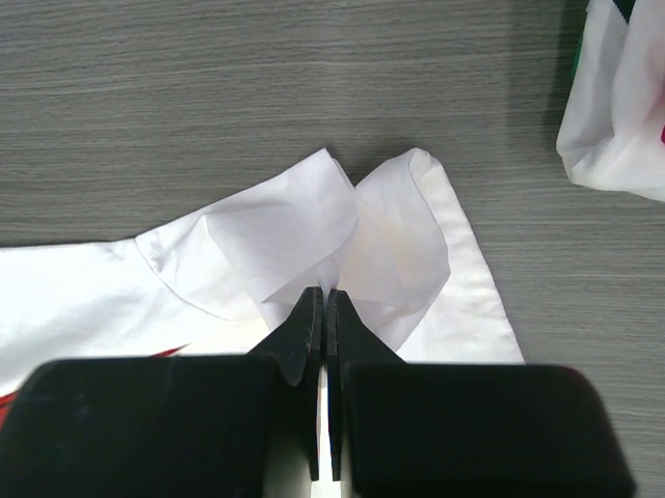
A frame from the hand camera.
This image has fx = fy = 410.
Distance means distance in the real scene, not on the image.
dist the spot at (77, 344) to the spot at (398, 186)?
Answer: around 25.0 cm
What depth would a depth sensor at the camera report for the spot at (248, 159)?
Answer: around 25.0 cm
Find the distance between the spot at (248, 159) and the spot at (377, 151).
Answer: around 7.9 cm
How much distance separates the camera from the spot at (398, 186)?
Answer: around 22.3 cm
